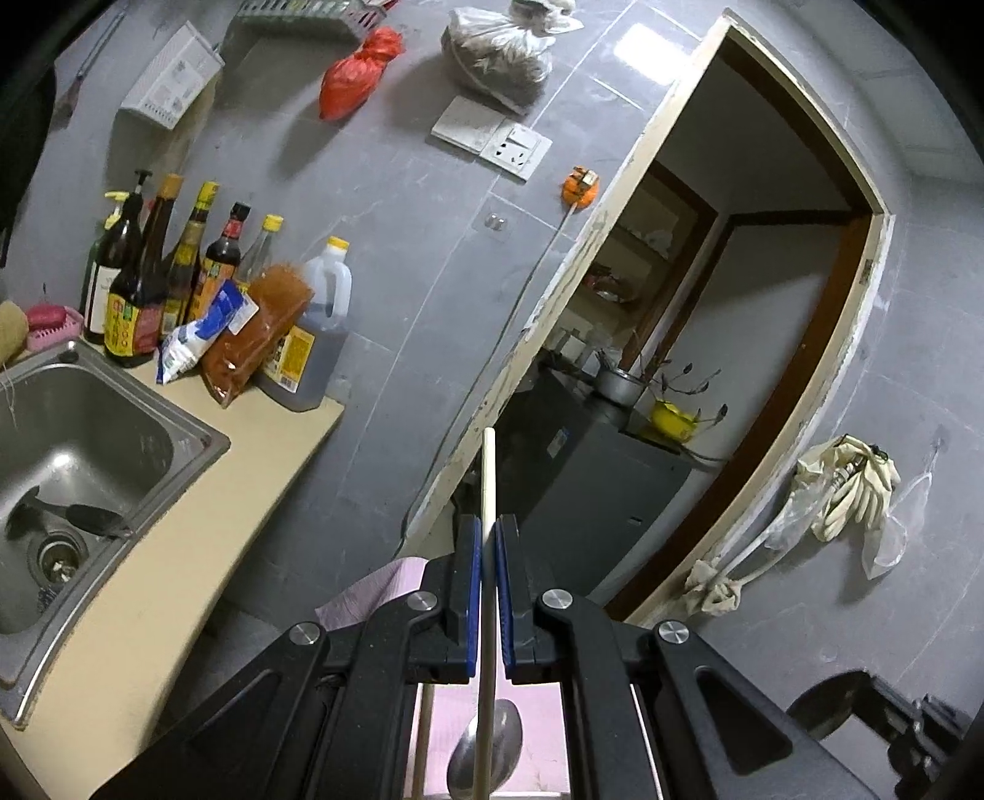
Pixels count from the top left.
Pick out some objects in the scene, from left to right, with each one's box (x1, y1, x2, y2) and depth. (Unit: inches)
1. blue and white packet: [156, 279, 247, 384]; 15.3 in
2. dark sauce bottle: [186, 202, 250, 321]; 17.5 in
3. clear plastic jug: [256, 237, 352, 412]; 19.3 in
4. metal pot: [593, 359, 646, 407]; 53.7 in
5. yellow bowl: [649, 401, 697, 443]; 49.0 in

